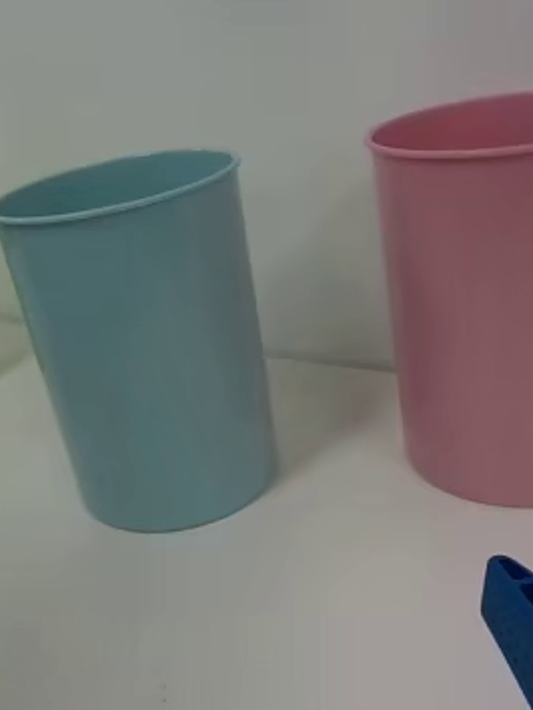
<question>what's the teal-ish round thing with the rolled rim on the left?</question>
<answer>an open bin</answer>
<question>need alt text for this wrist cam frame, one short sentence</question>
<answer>Two open bins, one dusty blue and one pink, stand on a white surface against a pale wall.</answer>
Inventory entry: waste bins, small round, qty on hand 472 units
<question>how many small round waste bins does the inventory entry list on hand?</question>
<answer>The entry lists 472 units on hand.</answer>
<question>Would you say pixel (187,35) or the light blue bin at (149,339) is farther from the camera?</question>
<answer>pixel (187,35)</answer>
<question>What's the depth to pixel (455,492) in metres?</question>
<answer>0.495</answer>
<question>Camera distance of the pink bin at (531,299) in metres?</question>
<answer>0.405</answer>
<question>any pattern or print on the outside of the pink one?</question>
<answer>No, the part in view is plain solid pink.</answer>
